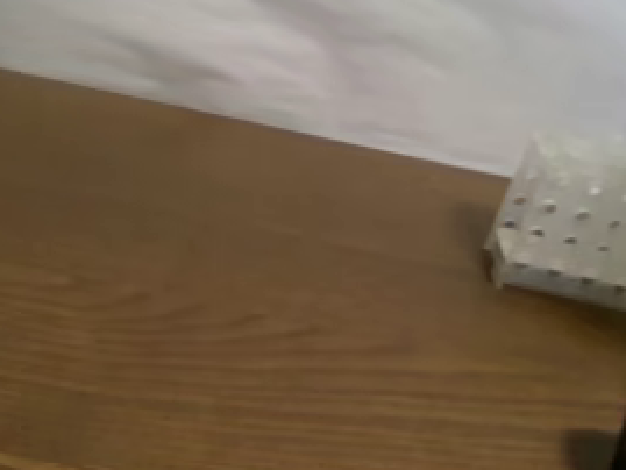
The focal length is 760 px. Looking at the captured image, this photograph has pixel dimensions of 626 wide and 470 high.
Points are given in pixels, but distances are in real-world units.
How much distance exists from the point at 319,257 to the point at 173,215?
0.098 meters

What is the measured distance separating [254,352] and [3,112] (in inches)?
11.53

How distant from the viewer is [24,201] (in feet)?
1.478

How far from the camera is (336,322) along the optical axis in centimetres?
43.0

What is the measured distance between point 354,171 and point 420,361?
22.1 cm

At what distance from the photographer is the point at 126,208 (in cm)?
47.3

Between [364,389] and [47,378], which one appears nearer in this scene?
[47,378]

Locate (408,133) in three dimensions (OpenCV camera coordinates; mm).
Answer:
(78, -85, 645)

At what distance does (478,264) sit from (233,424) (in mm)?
243

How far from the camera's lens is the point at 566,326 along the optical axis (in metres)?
0.486

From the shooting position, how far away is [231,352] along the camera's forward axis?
0.385 metres

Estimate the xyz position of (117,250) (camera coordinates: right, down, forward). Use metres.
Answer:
(-0.115, 0.009, 0.433)

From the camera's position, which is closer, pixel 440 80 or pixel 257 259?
pixel 257 259

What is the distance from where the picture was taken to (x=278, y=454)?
33.6cm

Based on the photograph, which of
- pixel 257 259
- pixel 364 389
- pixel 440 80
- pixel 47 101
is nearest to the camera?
pixel 364 389

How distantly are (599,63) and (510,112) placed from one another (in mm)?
75

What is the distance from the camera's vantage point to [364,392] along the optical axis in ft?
1.265

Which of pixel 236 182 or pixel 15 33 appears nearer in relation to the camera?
pixel 236 182

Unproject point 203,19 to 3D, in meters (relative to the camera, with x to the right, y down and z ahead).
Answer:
(-0.088, -0.172, 0.592)

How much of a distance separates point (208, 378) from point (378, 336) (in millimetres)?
109

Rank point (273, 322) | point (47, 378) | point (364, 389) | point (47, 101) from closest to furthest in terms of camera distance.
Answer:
1. point (47, 378)
2. point (364, 389)
3. point (273, 322)
4. point (47, 101)

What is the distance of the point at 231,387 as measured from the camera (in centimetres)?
36.3

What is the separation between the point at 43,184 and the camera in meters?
0.472
